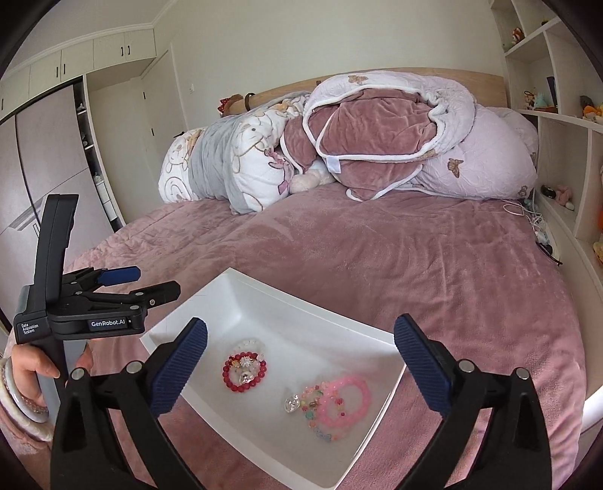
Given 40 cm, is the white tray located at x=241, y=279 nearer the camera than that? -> yes
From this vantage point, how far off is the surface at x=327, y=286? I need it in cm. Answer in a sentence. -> The surface at x=327, y=286 appears at a camera distance of 44.5 cm.
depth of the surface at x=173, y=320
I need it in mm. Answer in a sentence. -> From the lens, the surface at x=173, y=320 is about 282 mm away.
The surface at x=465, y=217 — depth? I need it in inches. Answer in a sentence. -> Along the camera's viewing axis, the surface at x=465, y=217 is 21.3 in out.
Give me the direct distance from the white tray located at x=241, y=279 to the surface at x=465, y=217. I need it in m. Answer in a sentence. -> The distance separating the white tray located at x=241, y=279 and the surface at x=465, y=217 is roughly 0.614 m.
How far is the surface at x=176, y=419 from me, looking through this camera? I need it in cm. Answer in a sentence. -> Seen from the camera, the surface at x=176, y=419 lies at a depth of 23.0 cm.
